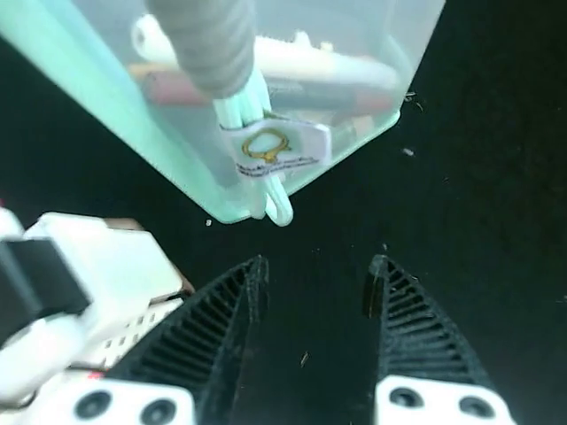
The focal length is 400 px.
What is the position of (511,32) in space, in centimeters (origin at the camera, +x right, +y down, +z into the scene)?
(15.0, -11.4, 26.2)

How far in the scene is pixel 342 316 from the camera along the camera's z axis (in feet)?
0.831

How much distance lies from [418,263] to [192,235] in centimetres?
15.0

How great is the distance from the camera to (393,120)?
26.4 cm

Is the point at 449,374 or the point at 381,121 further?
the point at 381,121

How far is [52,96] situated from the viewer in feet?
1.032

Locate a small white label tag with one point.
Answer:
(274, 150)

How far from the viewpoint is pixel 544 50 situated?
25.6cm

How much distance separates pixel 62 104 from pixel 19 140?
4.4cm

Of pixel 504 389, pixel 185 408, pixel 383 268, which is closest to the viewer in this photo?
pixel 185 408

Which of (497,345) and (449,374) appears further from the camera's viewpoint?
(497,345)

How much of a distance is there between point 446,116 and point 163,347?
233mm

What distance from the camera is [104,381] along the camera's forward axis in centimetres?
7.8

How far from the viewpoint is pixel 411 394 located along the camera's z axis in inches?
2.93

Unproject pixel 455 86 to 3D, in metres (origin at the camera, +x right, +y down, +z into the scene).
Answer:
(0.114, -0.078, 0.262)

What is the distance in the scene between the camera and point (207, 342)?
9.6 centimetres

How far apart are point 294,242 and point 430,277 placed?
8.7 centimetres

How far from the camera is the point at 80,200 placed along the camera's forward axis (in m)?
0.297
